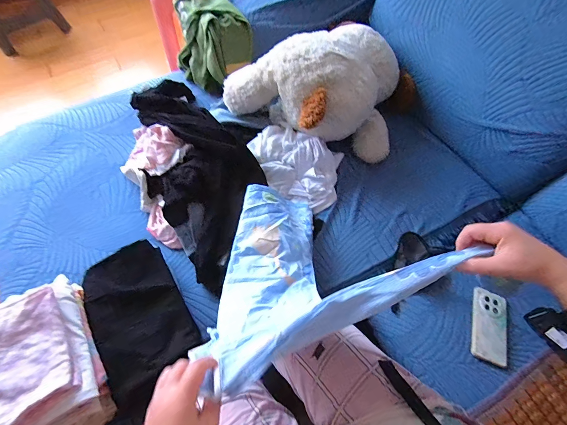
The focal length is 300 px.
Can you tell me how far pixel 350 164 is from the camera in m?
0.914

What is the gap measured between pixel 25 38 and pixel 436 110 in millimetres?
2032

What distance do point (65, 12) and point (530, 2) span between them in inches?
80.18

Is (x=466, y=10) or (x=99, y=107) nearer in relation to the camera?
(x=466, y=10)

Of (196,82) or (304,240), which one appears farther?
(196,82)

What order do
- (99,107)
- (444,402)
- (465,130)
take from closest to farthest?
(444,402)
(465,130)
(99,107)

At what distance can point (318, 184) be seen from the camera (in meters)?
0.824

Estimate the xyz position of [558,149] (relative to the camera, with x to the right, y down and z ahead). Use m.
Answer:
(0.709, -0.163, 0.762)

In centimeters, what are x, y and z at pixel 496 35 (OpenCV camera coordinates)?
(56.4, -46.7, 78.2)

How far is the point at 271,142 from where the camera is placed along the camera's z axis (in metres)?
0.835

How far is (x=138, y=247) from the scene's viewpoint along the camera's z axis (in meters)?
0.656

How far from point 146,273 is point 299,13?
0.969 metres

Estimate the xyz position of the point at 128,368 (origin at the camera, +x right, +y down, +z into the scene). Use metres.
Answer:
(-0.304, 0.307, 0.580)

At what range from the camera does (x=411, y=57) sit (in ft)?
3.200

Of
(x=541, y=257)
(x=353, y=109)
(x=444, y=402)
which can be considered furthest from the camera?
(x=353, y=109)

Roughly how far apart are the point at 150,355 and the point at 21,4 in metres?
1.918

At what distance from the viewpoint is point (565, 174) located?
0.768 meters

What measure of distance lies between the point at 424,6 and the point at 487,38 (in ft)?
0.721

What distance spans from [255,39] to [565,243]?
3.673 feet

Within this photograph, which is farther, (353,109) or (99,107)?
(99,107)

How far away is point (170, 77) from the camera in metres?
1.088

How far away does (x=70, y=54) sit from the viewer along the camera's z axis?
168.0cm

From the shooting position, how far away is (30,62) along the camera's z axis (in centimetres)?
160.7
